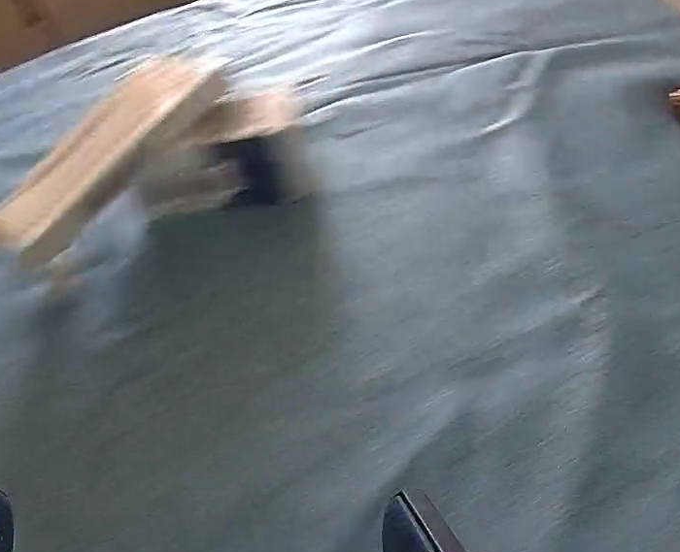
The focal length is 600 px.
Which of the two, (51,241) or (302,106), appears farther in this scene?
(302,106)

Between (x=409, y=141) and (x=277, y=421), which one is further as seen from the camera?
(x=409, y=141)

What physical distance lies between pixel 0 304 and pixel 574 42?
0.333 meters

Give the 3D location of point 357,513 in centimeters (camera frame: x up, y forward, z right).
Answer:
(-6.1, 14.6, 0.7)

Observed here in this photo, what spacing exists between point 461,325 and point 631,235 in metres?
0.076

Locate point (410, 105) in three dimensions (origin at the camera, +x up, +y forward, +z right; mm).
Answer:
(83, 283, 37)

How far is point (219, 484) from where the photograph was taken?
157 millimetres

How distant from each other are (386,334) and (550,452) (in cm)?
6.4

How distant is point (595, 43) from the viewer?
11.97 inches

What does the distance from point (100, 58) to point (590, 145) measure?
1.255 ft

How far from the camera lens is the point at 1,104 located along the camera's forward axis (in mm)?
433

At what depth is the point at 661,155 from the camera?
0.227 meters

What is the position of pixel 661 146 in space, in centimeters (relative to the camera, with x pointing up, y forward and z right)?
(5.8, 23.1, 14.4)

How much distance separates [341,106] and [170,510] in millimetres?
212

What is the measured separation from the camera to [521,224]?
21.1cm

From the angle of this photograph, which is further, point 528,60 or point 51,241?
point 528,60

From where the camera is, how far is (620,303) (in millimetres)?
178

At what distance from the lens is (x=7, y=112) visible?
414mm

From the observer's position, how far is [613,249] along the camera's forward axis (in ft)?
0.639

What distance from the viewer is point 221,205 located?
9.73 inches

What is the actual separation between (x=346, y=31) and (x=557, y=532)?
12.75 inches

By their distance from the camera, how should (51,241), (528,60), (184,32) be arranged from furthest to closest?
(184,32)
(528,60)
(51,241)

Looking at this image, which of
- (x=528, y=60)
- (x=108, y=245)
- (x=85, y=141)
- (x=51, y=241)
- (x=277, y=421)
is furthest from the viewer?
(x=528, y=60)
